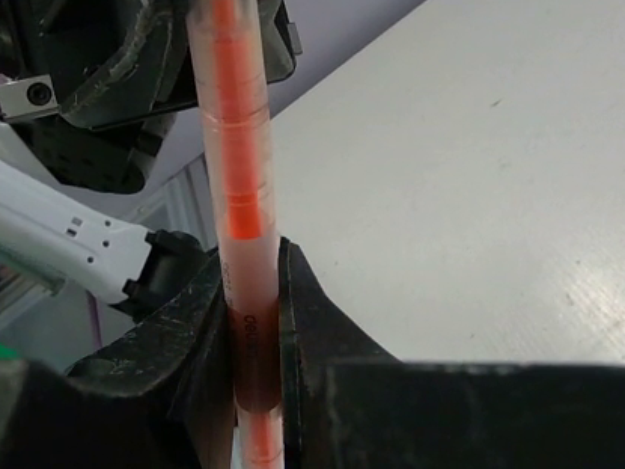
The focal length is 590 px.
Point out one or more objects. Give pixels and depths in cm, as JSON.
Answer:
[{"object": "orange pen", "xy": [235, 125], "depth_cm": 8.3}]

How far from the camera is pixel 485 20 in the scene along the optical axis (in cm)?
66.0

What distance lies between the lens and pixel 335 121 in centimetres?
71.2

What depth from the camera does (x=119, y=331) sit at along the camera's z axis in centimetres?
72.7

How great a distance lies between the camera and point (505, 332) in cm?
47.3

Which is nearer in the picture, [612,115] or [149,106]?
[149,106]

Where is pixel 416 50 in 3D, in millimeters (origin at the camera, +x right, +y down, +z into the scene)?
(124, -220, 700)

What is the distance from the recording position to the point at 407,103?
0.661m

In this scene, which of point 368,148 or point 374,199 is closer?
point 374,199

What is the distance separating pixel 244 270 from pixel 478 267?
441 mm

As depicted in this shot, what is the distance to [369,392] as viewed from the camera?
34 millimetres

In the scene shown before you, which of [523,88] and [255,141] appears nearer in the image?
[255,141]

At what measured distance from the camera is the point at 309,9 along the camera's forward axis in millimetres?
729

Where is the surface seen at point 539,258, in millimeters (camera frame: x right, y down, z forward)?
(182, 19, 488)

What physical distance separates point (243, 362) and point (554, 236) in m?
0.434

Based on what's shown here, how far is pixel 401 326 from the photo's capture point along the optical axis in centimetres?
52.5

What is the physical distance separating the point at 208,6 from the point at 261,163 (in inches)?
0.96

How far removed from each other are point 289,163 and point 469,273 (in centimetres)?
28.5
